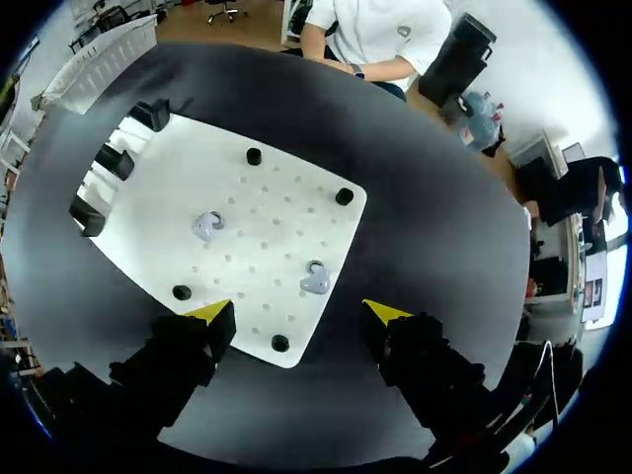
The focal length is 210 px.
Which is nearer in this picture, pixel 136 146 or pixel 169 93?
pixel 136 146

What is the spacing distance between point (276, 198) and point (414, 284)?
14.4cm

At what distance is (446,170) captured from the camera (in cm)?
20.9

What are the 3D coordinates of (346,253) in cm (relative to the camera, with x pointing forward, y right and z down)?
(16.0, 3.2, 1.8)

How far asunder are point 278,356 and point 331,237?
101 millimetres

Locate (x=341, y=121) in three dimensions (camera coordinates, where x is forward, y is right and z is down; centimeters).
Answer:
(19.9, 3.9, -11.5)

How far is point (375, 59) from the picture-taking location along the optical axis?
1.679 feet

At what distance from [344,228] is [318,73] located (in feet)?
0.699

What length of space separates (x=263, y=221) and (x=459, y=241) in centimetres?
20.9

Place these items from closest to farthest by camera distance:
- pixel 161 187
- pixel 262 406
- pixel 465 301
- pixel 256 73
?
pixel 262 406 < pixel 161 187 < pixel 465 301 < pixel 256 73

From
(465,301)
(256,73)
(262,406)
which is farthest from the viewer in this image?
(256,73)

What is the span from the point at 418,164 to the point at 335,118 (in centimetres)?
10.5

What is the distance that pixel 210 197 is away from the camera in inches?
6.09

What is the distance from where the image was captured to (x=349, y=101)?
210mm

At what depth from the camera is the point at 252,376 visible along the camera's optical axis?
0.435ft

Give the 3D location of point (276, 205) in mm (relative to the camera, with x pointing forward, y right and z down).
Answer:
(160, -22, -19)

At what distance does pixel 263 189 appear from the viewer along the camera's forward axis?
0.532 feet

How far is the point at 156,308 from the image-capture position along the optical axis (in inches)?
5.23

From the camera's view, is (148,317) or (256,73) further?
(256,73)

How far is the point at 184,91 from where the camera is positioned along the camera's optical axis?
7.36 inches

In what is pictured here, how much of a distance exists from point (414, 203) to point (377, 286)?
91mm

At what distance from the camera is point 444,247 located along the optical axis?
0.183 metres

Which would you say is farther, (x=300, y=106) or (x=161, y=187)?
(x=300, y=106)
